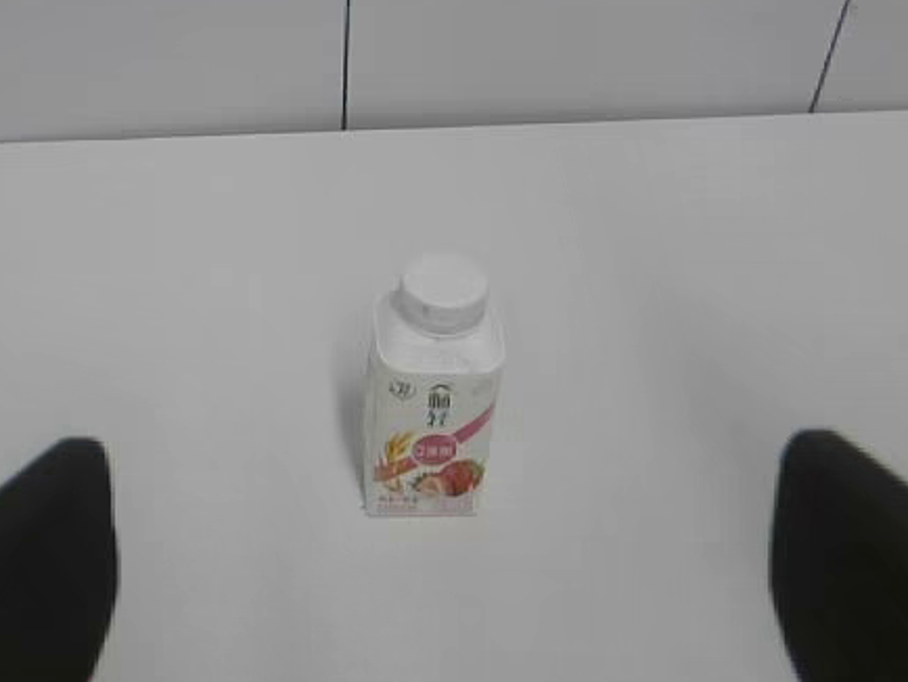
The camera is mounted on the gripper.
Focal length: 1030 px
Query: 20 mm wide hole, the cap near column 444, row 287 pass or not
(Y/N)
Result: N
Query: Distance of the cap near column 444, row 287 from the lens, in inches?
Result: approx. 17.4 in
